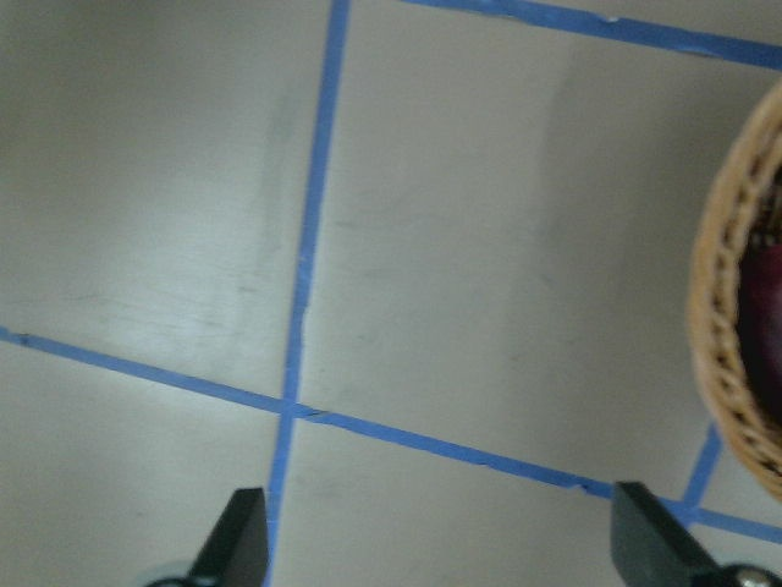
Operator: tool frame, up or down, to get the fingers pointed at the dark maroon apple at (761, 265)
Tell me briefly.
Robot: It's up in the gripper's frame.
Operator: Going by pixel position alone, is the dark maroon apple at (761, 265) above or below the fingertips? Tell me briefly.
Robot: The dark maroon apple at (761, 265) appears above the fingertips in the frame.
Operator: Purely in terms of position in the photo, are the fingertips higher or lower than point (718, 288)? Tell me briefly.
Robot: The fingertips are lower in the photo.
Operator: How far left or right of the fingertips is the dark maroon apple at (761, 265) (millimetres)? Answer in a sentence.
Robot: Seen from the wrist camera, the dark maroon apple at (761, 265) is offset from the fingertips by 137 mm right.
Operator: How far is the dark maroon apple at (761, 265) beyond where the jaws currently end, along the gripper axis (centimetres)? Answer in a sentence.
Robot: The forward distance from the fingertips along the approach axis to the dark maroon apple at (761, 265) is 7.4 cm.
